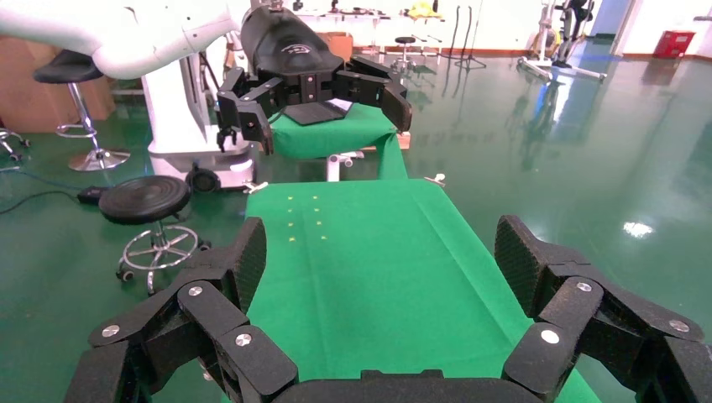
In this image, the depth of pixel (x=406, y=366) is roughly 22.1 inches.
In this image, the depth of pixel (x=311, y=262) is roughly 29.3 inches.
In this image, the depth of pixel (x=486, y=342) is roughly 23.7 inches.
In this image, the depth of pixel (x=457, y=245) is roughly 32.0 inches.
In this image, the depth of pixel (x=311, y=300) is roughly 26.0 inches.
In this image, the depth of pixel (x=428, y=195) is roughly 38.8 inches.
